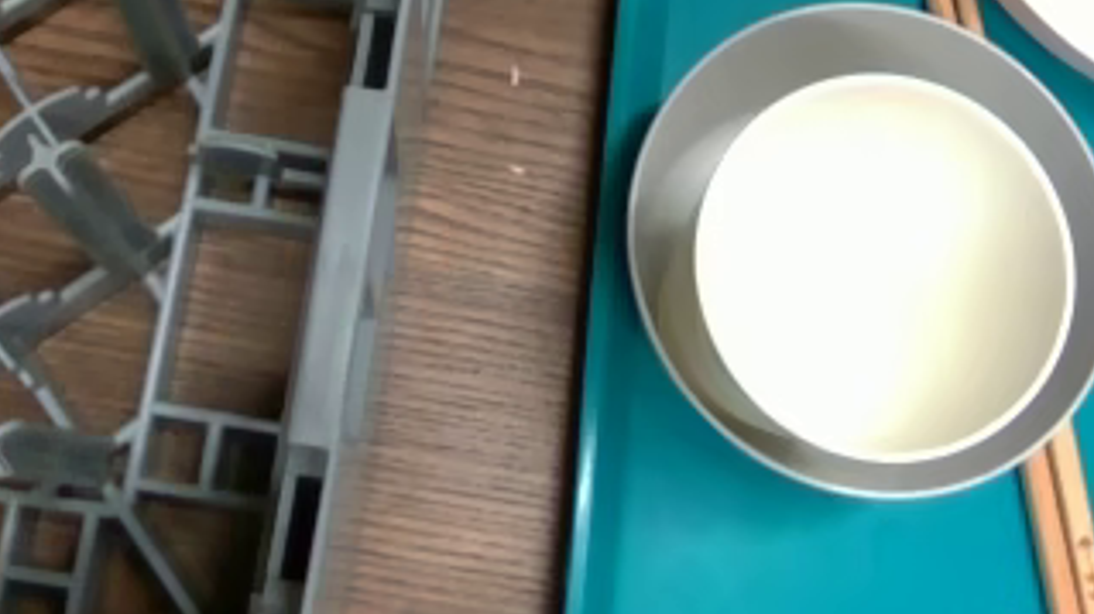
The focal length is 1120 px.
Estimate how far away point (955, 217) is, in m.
0.222
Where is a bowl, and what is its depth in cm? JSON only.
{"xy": [848, 90], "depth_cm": 22.3}
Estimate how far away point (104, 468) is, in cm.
26.5
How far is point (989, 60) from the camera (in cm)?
27.2
